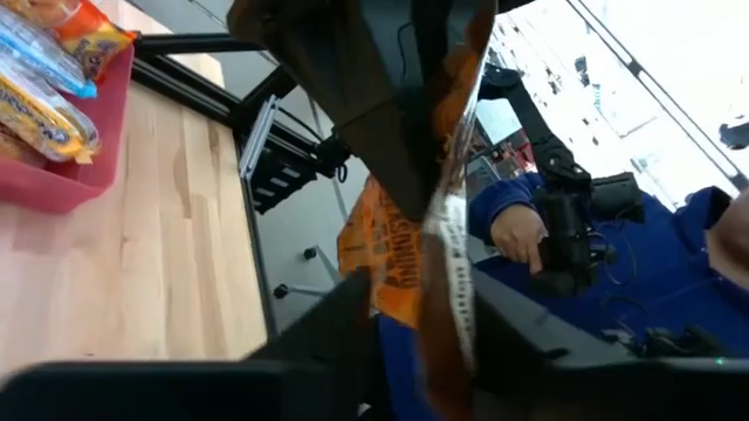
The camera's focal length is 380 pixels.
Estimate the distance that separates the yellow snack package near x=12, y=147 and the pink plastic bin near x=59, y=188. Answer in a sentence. Taking depth into account, the yellow snack package near x=12, y=147 and the pink plastic bin near x=59, y=188 are 49 mm apart.
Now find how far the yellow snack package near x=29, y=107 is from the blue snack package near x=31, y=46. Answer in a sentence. The blue snack package near x=31, y=46 and the yellow snack package near x=29, y=107 are 80 mm apart.
